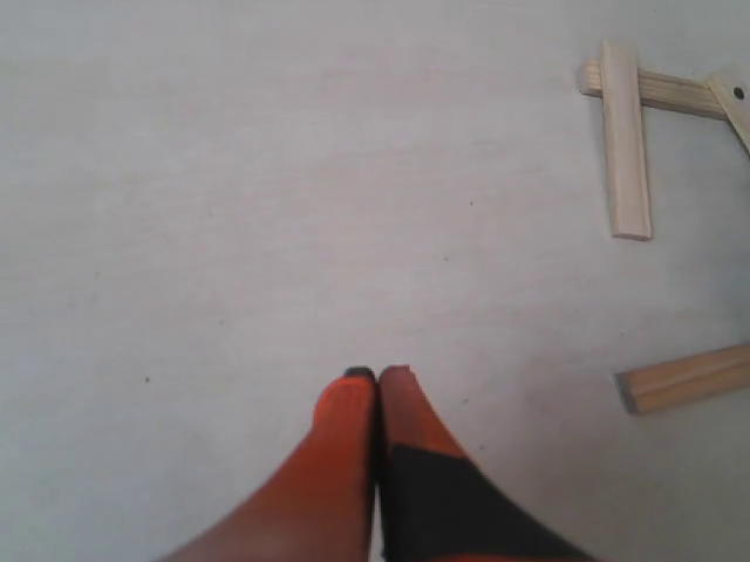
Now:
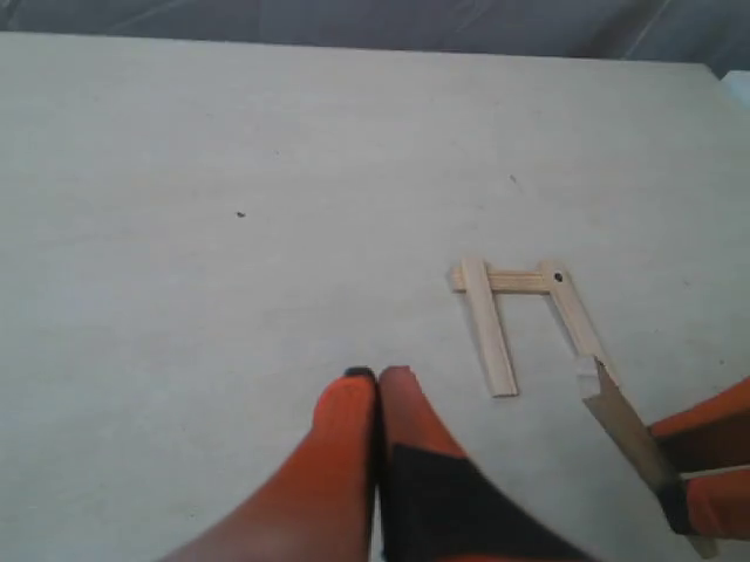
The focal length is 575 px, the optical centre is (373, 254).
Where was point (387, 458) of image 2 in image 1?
on the gripper
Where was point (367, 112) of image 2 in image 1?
out of view
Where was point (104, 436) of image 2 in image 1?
[92, 214]
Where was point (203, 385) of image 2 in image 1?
[232, 168]
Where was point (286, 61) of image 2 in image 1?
out of view
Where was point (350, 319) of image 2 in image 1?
[439, 110]
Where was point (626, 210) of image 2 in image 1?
out of view
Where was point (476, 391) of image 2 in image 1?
[599, 228]
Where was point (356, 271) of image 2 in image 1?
[453, 46]
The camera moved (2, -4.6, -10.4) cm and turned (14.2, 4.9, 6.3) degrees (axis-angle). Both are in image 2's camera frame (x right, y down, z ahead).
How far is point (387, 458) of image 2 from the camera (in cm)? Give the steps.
Same point in image 1: it moves with the camera, so can't triangulate
Depth by eye ≈ 9.3 cm
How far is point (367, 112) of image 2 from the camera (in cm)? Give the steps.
Same point in image 1: out of view, so can't triangulate
Depth by eye ≈ 54.9 cm
